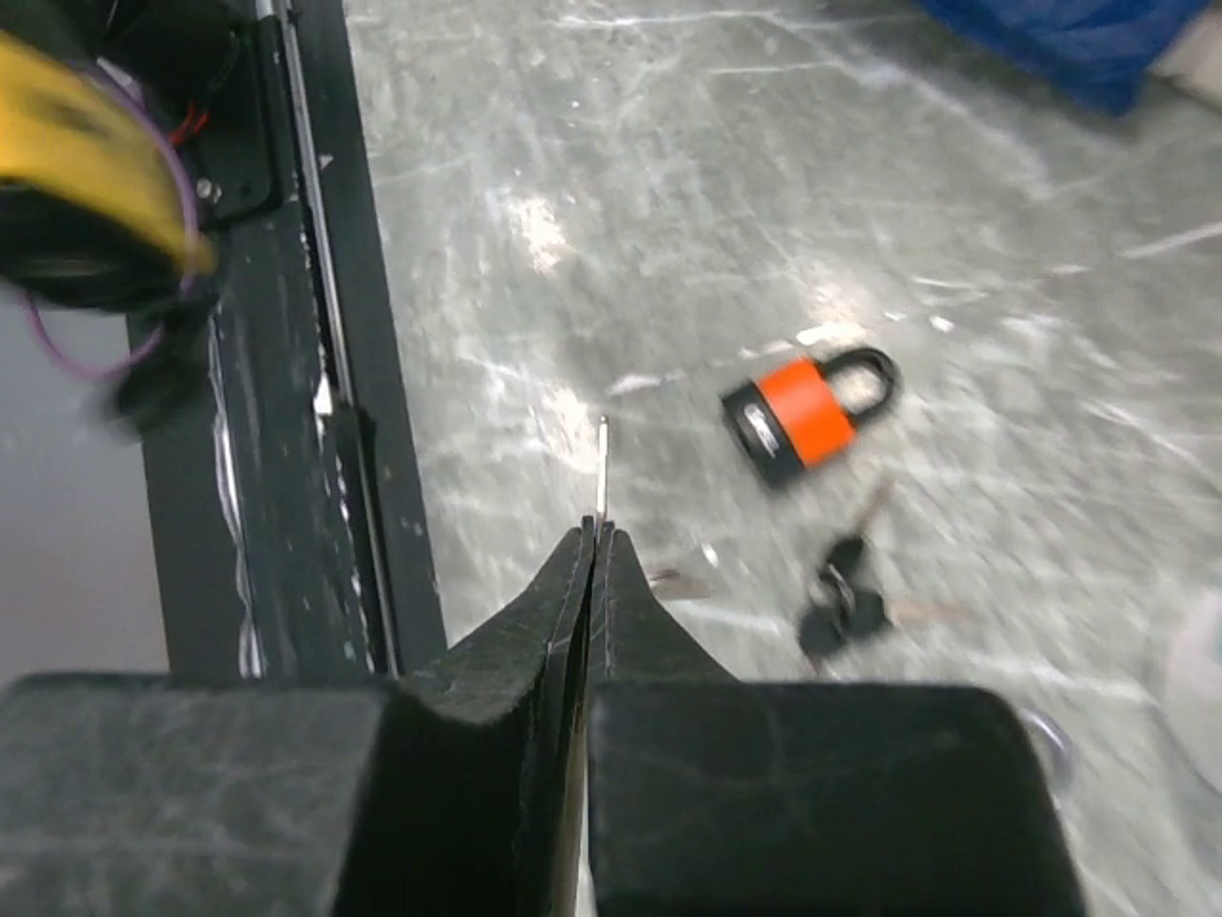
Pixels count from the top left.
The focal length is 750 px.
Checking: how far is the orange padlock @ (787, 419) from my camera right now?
0.313 m
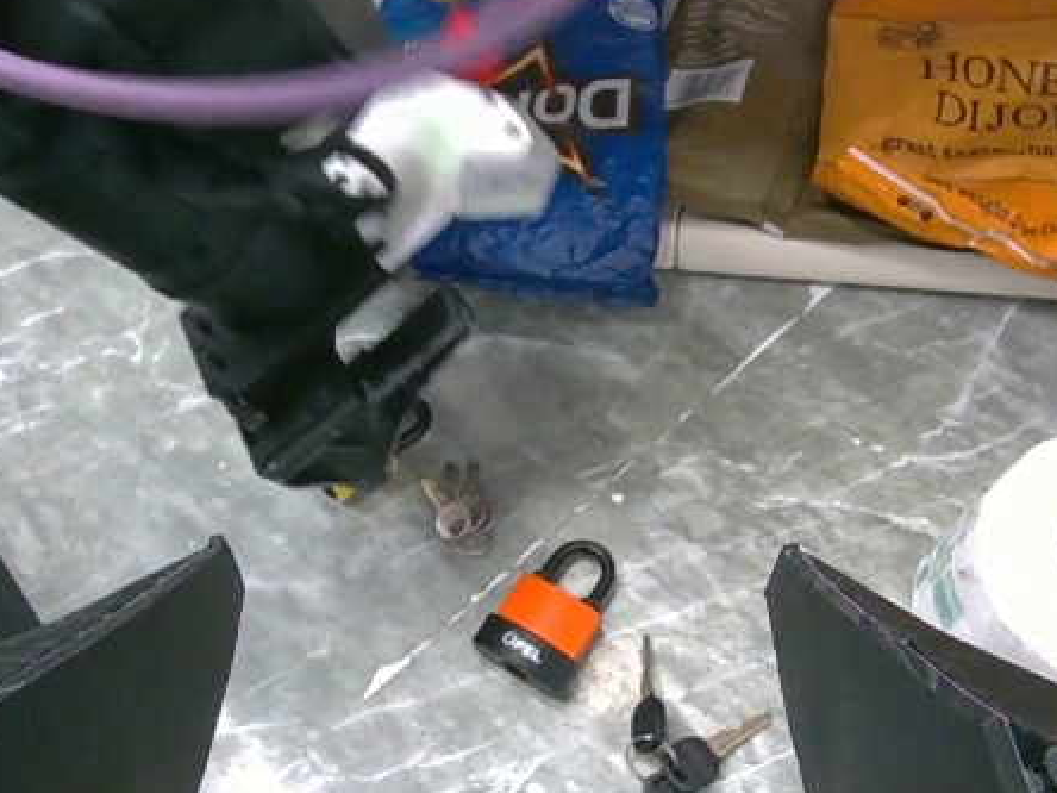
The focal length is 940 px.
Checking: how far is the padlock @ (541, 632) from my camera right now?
0.414 m
